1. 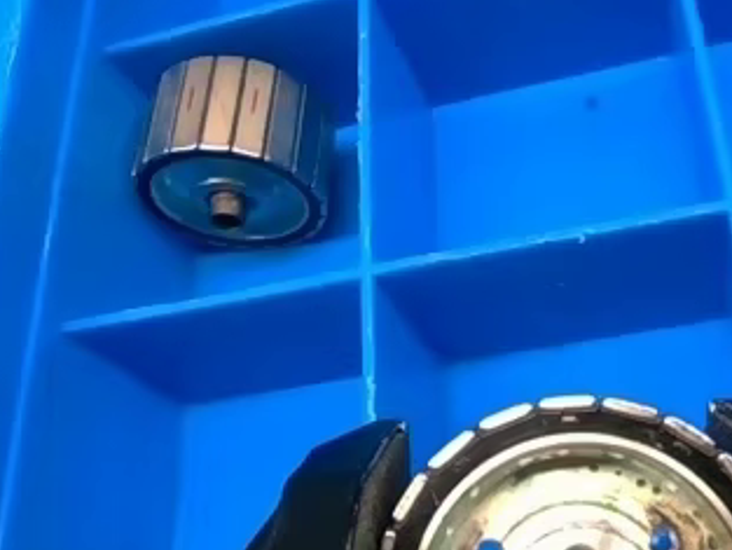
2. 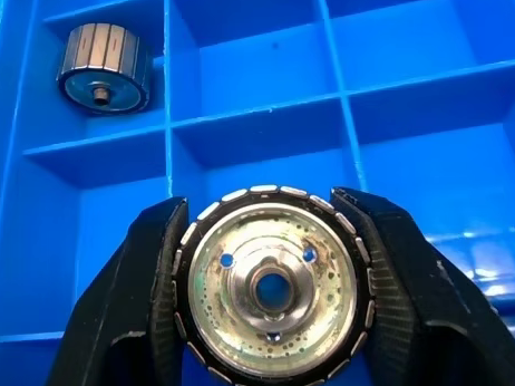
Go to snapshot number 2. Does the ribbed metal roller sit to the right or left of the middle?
Left

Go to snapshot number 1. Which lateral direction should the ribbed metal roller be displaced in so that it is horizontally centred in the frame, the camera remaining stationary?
Right

